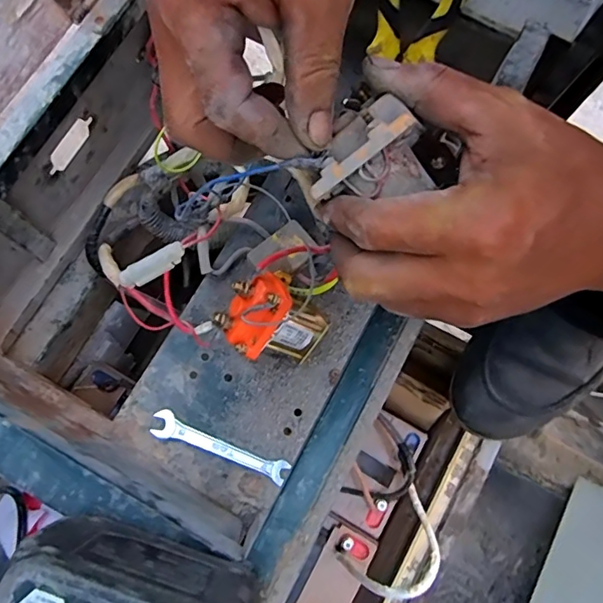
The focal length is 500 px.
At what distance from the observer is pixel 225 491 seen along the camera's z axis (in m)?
0.40

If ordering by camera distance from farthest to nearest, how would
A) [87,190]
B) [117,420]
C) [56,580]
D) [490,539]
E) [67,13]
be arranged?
[490,539]
[87,190]
[117,420]
[67,13]
[56,580]

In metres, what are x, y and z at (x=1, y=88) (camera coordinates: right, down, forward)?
(-0.200, -0.142, 0.316)

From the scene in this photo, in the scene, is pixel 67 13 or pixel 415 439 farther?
pixel 415 439

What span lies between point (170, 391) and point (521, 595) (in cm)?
59.9

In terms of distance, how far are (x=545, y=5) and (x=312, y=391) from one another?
1.127 feet

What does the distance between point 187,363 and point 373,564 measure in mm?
285

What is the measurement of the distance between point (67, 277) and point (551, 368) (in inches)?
17.17

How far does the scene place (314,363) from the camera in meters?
0.43

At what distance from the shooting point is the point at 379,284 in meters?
0.21

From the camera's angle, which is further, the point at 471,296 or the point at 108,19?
the point at 108,19

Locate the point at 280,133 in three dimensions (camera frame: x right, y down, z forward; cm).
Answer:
(-0.9, -7.2, 21.1)

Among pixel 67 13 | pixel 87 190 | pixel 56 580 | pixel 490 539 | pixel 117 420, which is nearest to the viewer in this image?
pixel 56 580

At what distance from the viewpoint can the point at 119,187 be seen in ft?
1.38

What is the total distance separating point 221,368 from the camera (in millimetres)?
424

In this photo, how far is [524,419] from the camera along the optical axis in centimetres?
43.4

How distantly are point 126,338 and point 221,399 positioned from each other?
31.4 cm

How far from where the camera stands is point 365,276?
0.21m

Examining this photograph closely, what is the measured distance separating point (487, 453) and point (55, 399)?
1.381 ft

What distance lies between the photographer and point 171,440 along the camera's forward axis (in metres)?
0.40

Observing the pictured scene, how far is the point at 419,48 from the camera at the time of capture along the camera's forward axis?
1.205ft

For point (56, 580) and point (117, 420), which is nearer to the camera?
point (56, 580)

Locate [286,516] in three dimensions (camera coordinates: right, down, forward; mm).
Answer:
(-9, 120, 280)
